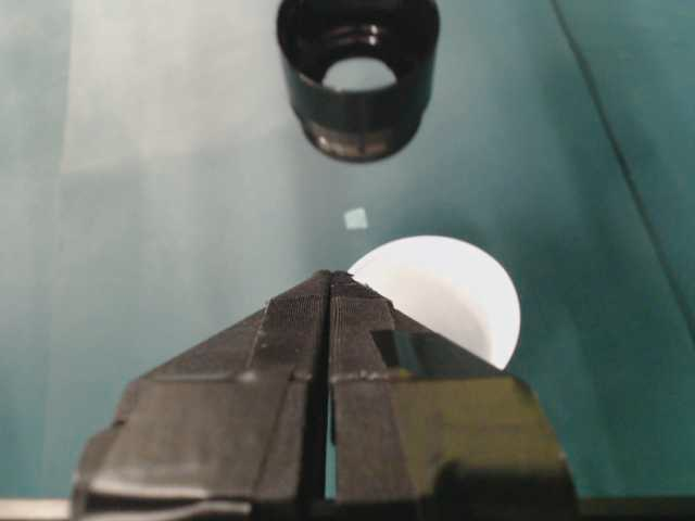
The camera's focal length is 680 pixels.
What is the distance between the camera and the cup seen at <445, 294>?
a: 31.6 cm
b: 61.3 cm
a
Which has more distance from the camera: the holder seen at <357, 76> or the point at <59, 377>?
a: the point at <59, 377>
b: the holder seen at <357, 76>
b
which is nearer, the point at <578, 62> or the point at <76, 413>
a: the point at <76, 413>
b: the point at <578, 62>
a
